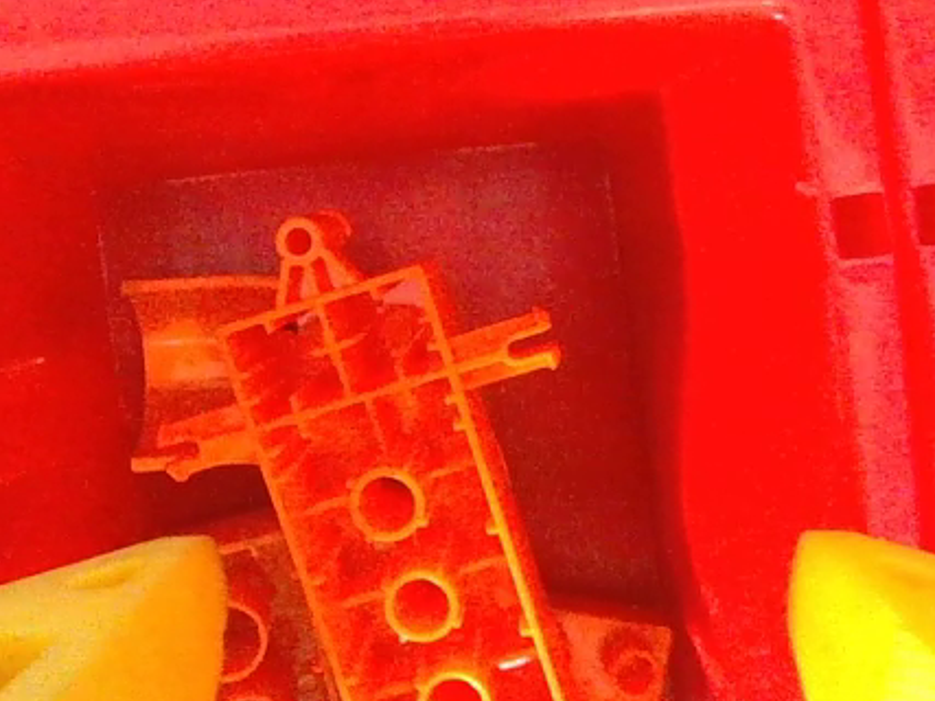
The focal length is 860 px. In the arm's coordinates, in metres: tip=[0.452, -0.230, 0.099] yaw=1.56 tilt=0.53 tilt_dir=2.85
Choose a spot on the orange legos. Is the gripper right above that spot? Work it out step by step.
Orange legos: pixel (382, 502)
Where the gripper would land: (468, 518)
Offset right in the image ≈ -0.012 m
Offset up in the image ≈ 0.003 m
Image right, in the arm's axes = (cos(yaw), sin(yaw)) = (cos(1.56), sin(1.56)) = (0.011, 1.000)
Image up, in the arm's axes = (-sin(yaw), cos(yaw)) = (-1.000, 0.011)
Move = offset right · image right + offset up · image up = -0.012 · (0.011, 1.000) + 0.003 · (-1.000, 0.011) = (-0.003, -0.012) m
New position = tip + move = (0.452, -0.230) + (-0.003, -0.012) = (0.449, -0.242) m
Length of the move = √((-0.003)² + (-0.012)²) = 0.012 m
Lined up (within 0.02 m)? 0.012 < 0.02, so yes
